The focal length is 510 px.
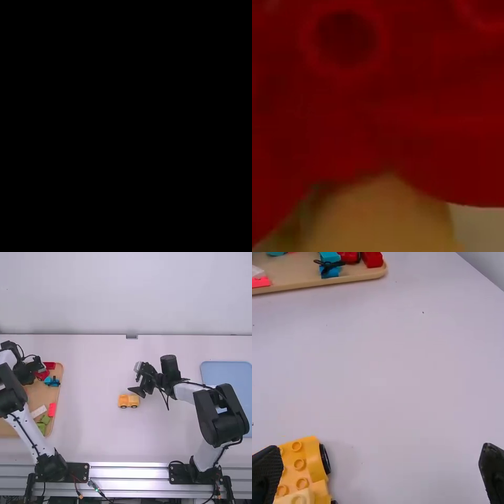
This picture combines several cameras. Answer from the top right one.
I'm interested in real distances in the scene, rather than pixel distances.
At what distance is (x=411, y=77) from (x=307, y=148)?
0.054 ft

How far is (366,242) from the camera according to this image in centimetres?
6.5

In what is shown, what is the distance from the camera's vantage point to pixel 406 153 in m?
0.060

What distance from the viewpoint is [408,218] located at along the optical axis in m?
0.067

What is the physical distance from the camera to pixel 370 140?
6.3 cm

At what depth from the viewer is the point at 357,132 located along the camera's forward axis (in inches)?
2.47

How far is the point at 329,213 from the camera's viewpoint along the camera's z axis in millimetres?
70

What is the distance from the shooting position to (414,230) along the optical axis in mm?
65

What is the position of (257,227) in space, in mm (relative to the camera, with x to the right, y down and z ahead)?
(-16, 13, 67)

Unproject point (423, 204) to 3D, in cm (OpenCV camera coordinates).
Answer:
(0.6, 1.0, 6.9)

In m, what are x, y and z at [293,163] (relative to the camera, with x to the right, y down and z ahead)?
(-0.011, 0.005, 0.066)

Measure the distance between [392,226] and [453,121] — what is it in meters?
0.018

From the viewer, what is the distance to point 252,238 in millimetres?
68

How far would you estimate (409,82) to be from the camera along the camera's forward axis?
0.194 feet

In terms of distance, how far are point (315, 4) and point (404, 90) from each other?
1.4cm
